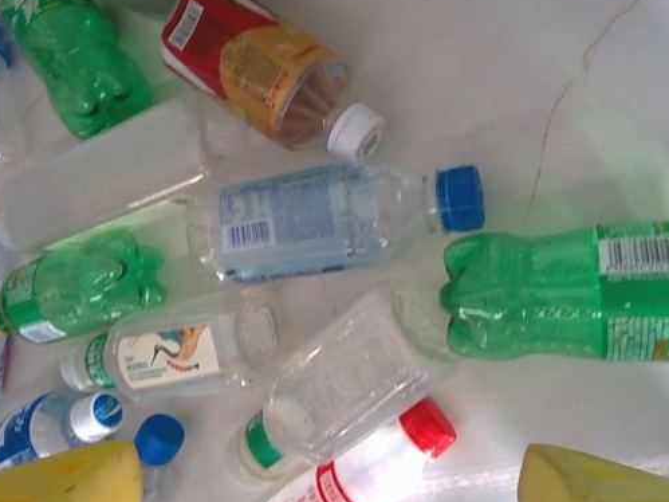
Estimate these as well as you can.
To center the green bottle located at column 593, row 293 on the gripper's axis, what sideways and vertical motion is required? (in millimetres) right: 107 millimetres / down: 28 millimetres
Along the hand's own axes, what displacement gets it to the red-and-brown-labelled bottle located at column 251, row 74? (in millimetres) left: 41 millimetres / up: 45 millimetres / forward: 222 millimetres
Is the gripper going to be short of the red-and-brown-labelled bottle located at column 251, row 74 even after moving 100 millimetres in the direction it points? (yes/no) yes
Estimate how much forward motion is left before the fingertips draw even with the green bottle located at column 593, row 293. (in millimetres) 120 millimetres
